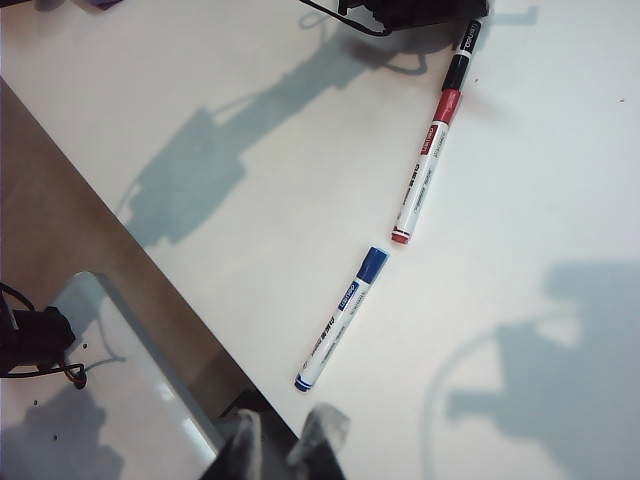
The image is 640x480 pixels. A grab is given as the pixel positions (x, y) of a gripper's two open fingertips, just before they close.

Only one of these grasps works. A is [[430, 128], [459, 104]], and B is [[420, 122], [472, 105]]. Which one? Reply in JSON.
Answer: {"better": "B", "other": "too_narrow"}

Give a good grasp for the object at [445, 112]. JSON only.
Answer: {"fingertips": [[418, 130], [459, 138]]}

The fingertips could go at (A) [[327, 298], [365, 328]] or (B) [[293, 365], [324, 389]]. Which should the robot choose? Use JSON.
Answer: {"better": "A", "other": "off_balance"}

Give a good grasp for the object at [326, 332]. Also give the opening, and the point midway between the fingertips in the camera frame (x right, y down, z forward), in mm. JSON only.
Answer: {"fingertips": [[326, 309], [358, 330]], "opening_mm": 36, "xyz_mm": [15, 74, 416]}

